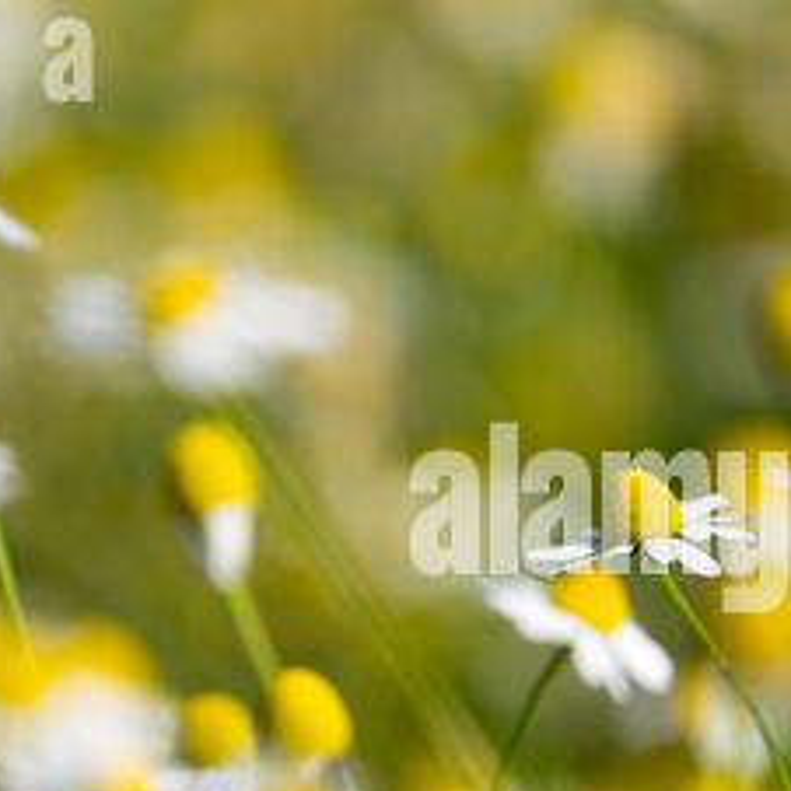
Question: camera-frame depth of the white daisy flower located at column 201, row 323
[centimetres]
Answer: approx. 18.9 cm

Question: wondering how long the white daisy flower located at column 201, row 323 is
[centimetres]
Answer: approx. 2.2 cm

